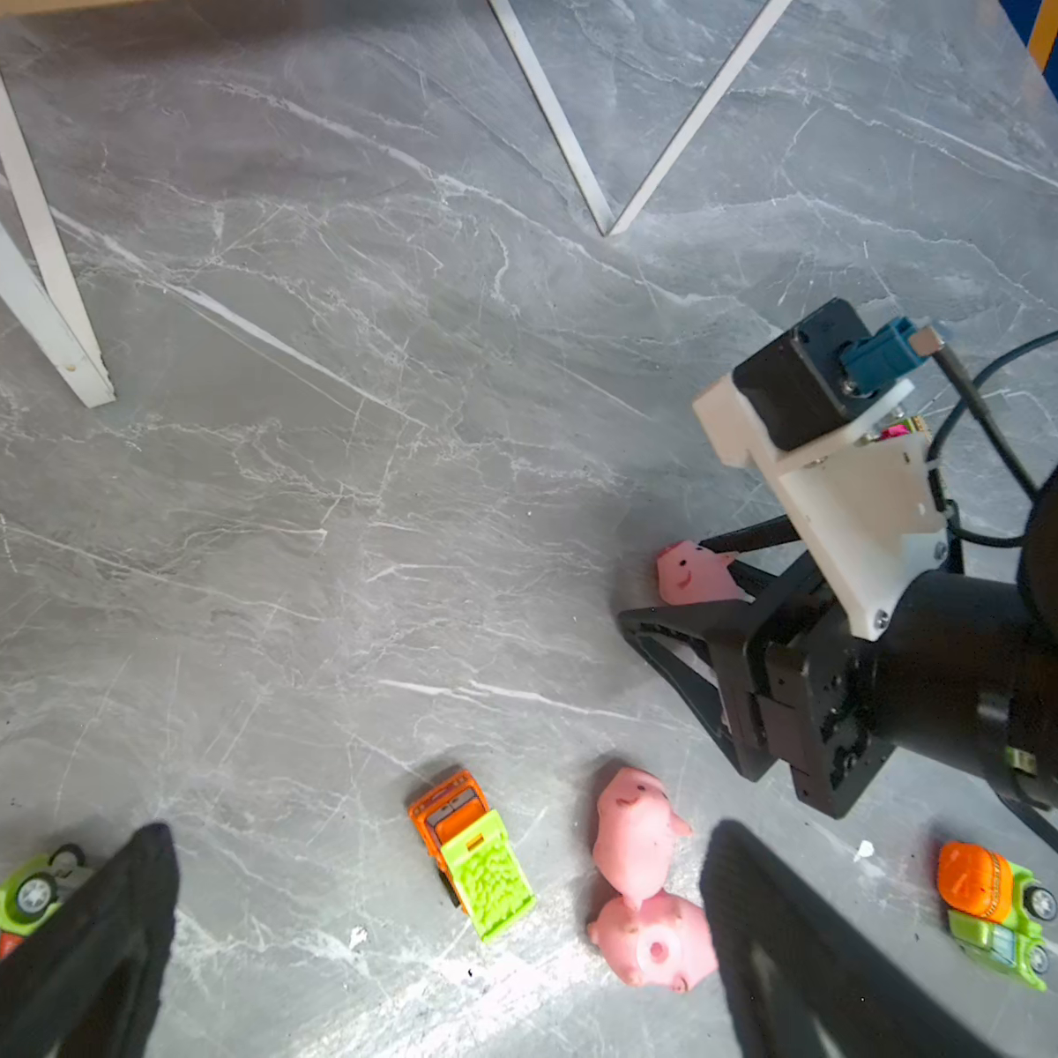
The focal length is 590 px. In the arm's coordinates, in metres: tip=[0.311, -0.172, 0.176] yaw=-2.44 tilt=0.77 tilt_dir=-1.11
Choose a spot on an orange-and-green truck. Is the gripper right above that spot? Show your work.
Orange-and-green truck: at (468, 857)
Going straight down, the gripper lands at: (351, 763)
Gap right in the picture ≈ 0.042 m
Gap up in the picture ≈ -0.029 m
Picture right, in the arm's axes = (cos(yaw), sin(yaw)) = (cos(-2.44), sin(-2.44)) = (-0.764, -0.645)
Picture up, in the arm's axes = (-sin(yaw), cos(yaw)) = (0.645, -0.764)
Move = gap right · picture right + gap up · picture up = 0.042 · (-0.764, -0.645) + (-0.029) · (0.645, -0.764) = (-0.051, -0.005) m
New position = tip + move = (0.311, -0.172) + (-0.051, -0.005) = (0.260, -0.177) m
Length of the move = √((-0.051)² + (-0.005)²) = 0.051 m
Lined up (within 0.02 m)? 0.051 ≥ 0.02, so no
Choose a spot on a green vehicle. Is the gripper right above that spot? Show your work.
Green vehicle: at (36, 892)
Going straight down, the gripper lands at: (351, 763)
Gap right in the picture ≈ -0.102 m
Gap up in the picture ≈ -0.031 m
Picture right, in the arm's axes = (cos(yaw), sin(yaw)) = (cos(-2.44), sin(-2.44)) = (-0.764, -0.645)
Picture up, in the arm's axes = (-sin(yaw), cos(yaw)) = (0.645, -0.764)
Move = gap right · picture right + gap up · picture up = -0.102 · (-0.764, -0.645) + (-0.031) · (0.645, -0.764) = (0.058, 0.089) m
New position = tip + move = (0.311, -0.172) + (0.058, 0.089) = (0.369, -0.083) m
Length of the move = √(0.058² + 0.089²) = 0.106 m
Lined up (within 0.02 m)? 0.106 ≥ 0.02, so no
